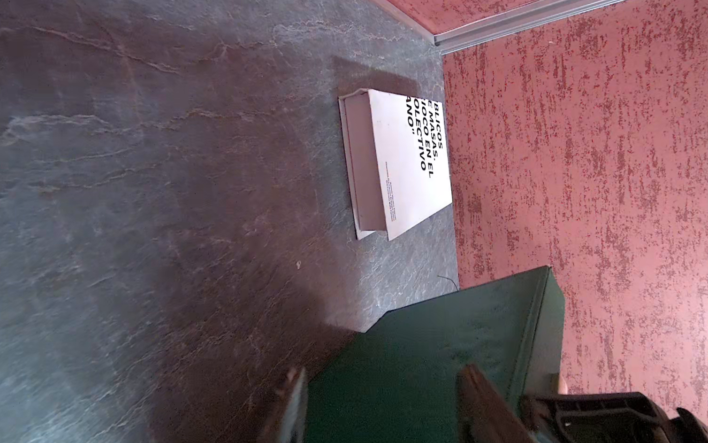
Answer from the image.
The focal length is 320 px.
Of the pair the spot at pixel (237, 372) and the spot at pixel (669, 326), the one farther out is the spot at pixel (669, 326).
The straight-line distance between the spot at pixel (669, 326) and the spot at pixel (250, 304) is 0.721 meters.
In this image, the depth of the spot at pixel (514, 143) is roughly 0.626 meters.
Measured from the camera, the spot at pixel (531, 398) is 0.138 meters away.
